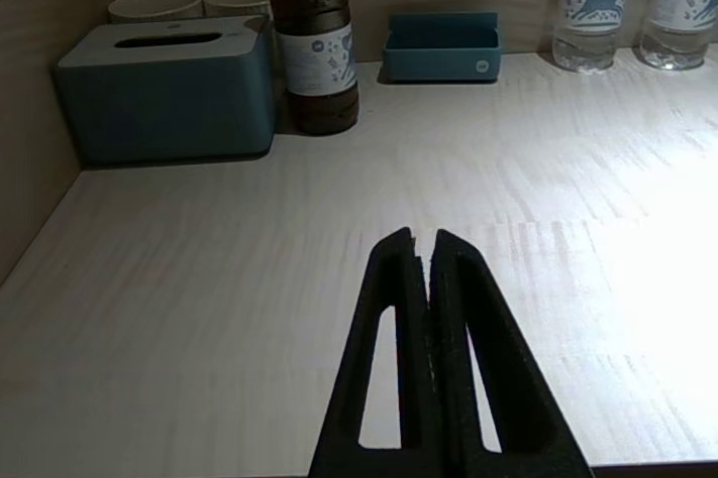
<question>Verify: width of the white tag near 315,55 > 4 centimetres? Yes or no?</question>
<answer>yes</answer>
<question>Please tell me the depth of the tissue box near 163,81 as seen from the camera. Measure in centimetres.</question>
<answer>~51.0 centimetres</answer>
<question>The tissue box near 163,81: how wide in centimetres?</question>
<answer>~16.7 centimetres</answer>
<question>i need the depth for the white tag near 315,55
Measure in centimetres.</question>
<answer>~53.5 centimetres</answer>
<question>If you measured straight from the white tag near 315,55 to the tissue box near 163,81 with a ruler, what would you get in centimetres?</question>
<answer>~12.2 centimetres</answer>
